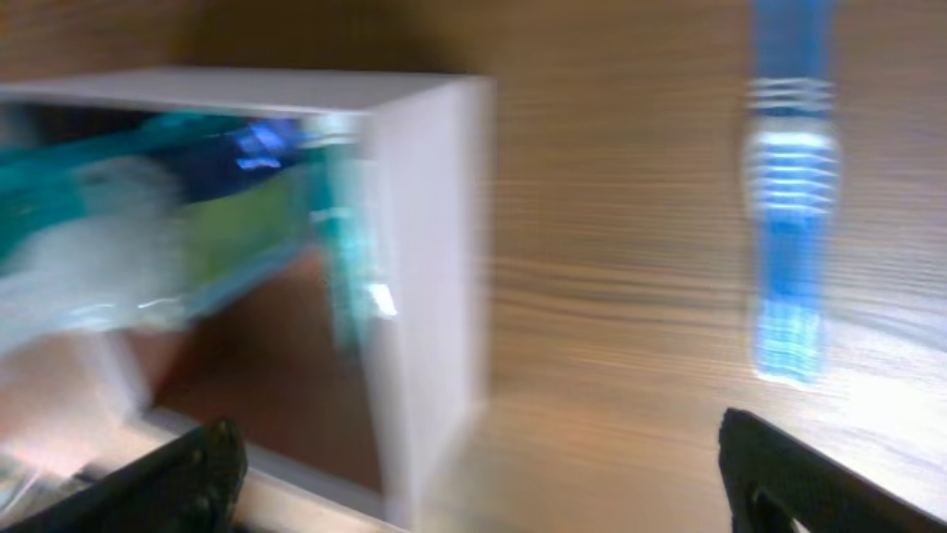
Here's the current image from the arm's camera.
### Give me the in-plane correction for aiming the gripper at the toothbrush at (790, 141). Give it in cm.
11.7 cm to the right, then 4.0 cm up

